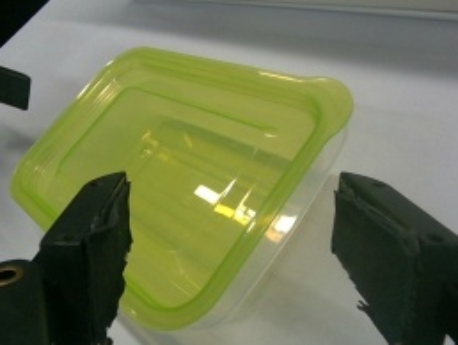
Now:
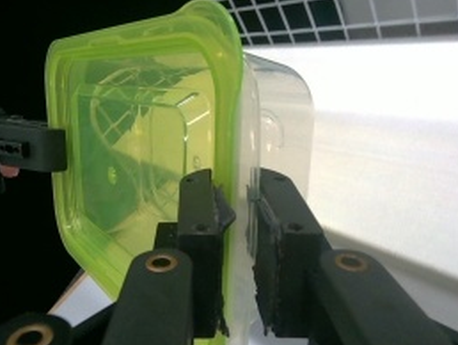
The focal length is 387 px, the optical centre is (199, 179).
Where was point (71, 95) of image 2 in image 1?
moved
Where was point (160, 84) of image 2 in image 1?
moved
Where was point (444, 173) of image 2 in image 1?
out of view
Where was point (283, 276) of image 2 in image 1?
on the gripper
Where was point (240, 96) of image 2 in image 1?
moved
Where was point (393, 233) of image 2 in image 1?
out of view
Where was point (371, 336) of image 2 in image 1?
on the gripper
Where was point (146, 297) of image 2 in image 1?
on the gripper
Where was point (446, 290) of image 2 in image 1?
out of view
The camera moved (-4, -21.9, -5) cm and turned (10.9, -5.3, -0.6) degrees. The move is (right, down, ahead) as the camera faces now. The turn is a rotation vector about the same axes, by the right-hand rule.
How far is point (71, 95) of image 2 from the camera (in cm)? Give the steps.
Same point in image 1: it moved, so can't triangulate
Estimated depth ≈ 21.9 cm
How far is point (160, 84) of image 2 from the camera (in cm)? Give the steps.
Same point in image 1: it moved, so can't triangulate
Estimated depth ≈ 17.5 cm
